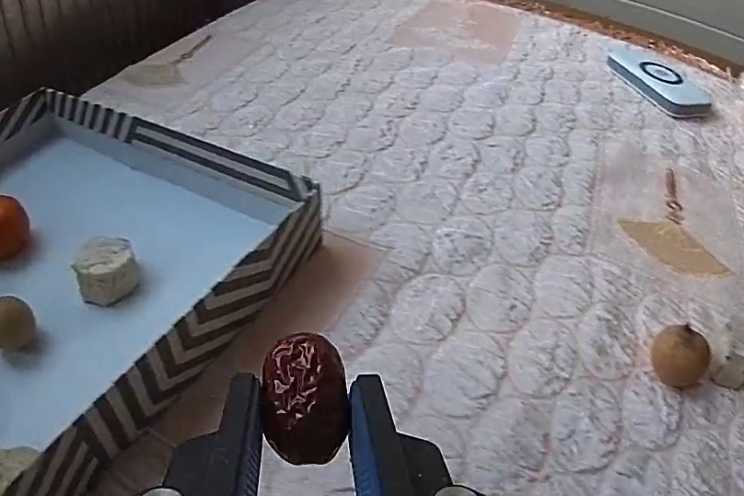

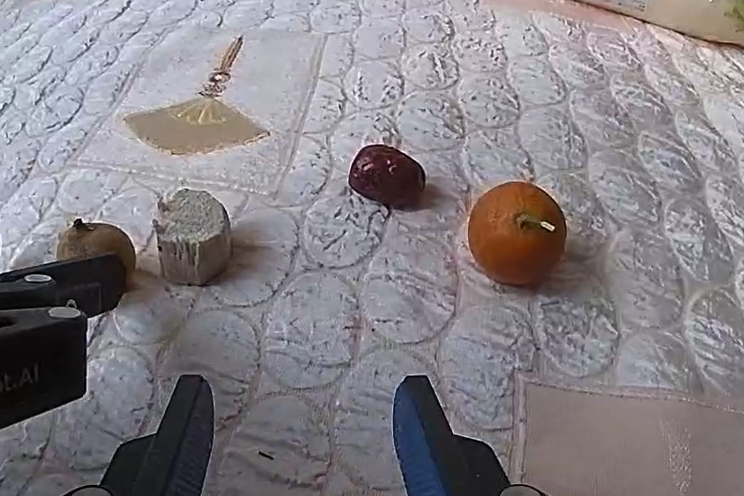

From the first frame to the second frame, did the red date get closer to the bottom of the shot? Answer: no
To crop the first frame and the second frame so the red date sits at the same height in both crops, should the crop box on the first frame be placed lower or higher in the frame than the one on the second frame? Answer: lower
